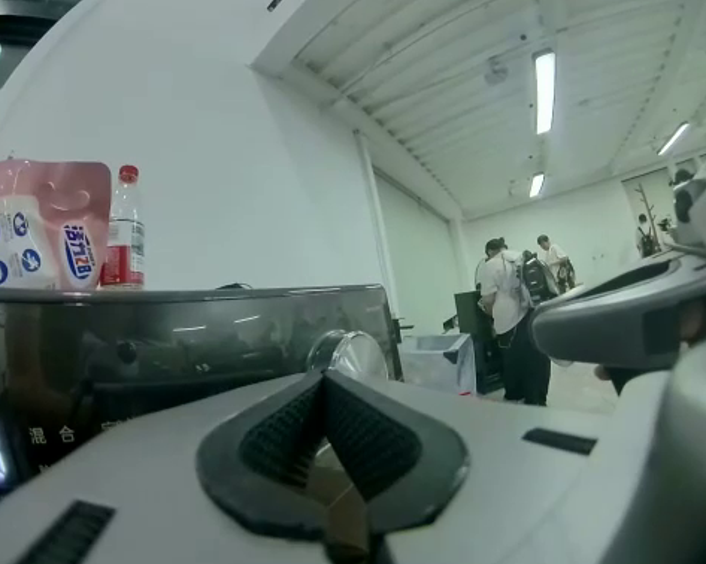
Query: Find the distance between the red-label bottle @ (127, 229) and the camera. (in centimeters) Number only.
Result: 20.2
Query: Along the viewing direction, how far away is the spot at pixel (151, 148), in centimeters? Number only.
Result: 55.1
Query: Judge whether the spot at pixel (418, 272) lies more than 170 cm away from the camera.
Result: Yes
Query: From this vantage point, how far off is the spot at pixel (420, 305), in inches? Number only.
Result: 105.4
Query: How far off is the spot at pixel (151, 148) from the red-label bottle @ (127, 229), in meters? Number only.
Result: 0.721
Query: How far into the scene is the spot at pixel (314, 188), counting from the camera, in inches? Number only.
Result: 49.7
